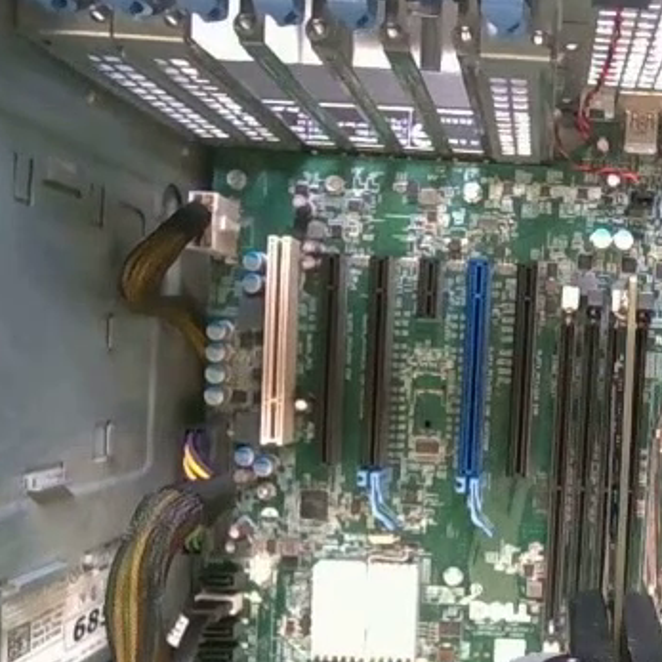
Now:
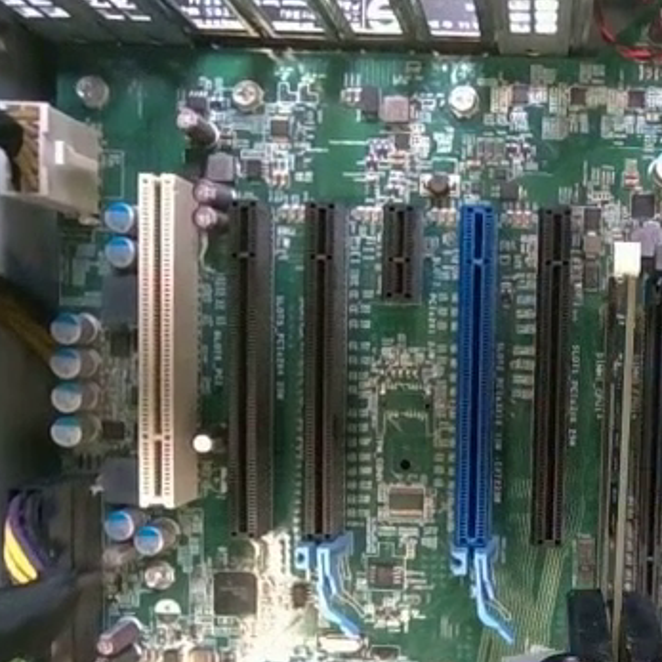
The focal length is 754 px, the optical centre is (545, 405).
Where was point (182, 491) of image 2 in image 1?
[286, 435]
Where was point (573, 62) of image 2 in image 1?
[542, 168]
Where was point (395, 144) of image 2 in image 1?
[427, 218]
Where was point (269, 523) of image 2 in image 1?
[339, 458]
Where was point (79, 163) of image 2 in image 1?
[232, 227]
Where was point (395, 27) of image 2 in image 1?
[429, 144]
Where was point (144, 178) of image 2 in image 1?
[271, 238]
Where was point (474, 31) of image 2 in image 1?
[479, 148]
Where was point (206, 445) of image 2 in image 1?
[303, 406]
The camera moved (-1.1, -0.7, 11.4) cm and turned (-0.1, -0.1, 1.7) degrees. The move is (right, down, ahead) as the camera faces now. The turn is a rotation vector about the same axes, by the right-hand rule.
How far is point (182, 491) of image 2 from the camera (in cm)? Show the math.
In image 1: (286, 435)
Lens distortion: small
Corrected for the turn = (286, 435) rotated by (0.1, 0.1, -1.7) degrees = (288, 441)
Shift in x = 288 − 182 = 106 px
Pixels from centre = 288 − 545 = -257 px
Depth = (focal length × move right − pixels from centre × move ahead) ÷ shift = (754 × (-1.1) − (-257) × 11.4) ÷ 106 = (-829.4 − (-2929.8)) ÷ 106 = 2100.4 ÷ 106 = 19.8 cm
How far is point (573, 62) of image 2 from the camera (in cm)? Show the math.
In image 1: (542, 168)
Lens distortion: small
Corrected for the turn = (542, 168) rotated by (0.1, 0.1, -1.7) degrees = (536, 167)
Shift in y = 167 − 62 = 105 px
Pixels from centre = 167 − 405 = -238 px
Depth = (focal length × move down − pixels from centre × move ahead) ÷ shift = (754 × (-0.7) − (-238) × 11.4) ÷ 105 = (-527.8 − (-2713.2)) ÷ 105 = 2185.4 ÷ 105 = 20.8 cm
